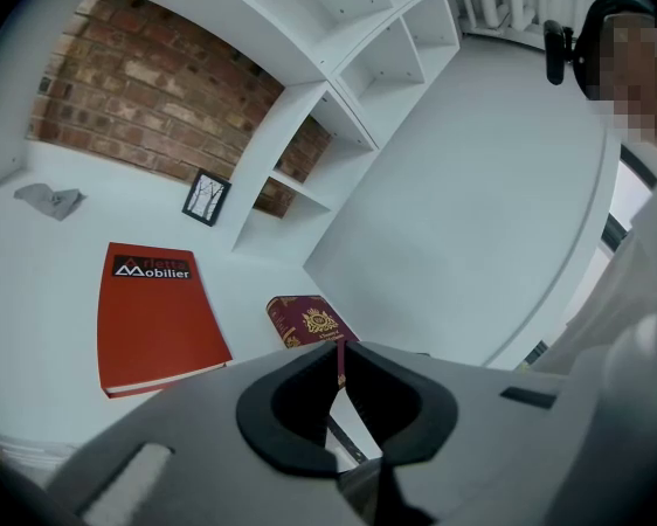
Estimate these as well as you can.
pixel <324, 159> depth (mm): 647
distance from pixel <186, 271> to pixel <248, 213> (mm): 205
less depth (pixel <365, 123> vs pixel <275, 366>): pixel <275, 366>
